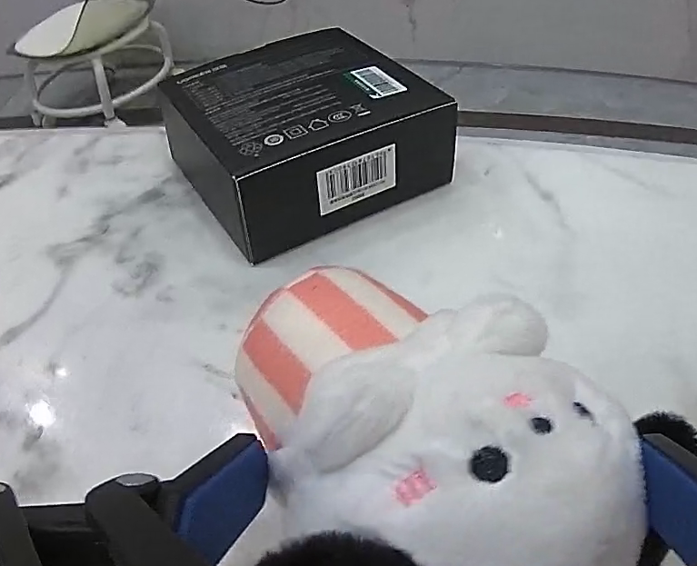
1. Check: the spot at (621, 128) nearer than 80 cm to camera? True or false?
False.
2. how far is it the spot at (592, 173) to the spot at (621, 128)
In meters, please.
Around 0.909 m.
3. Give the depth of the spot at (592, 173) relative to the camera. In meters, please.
Around 0.310 m.
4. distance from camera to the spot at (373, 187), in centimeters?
Around 28.4 cm.
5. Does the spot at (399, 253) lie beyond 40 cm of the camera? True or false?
False.
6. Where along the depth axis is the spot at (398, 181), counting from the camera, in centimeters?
Around 28.9 cm.
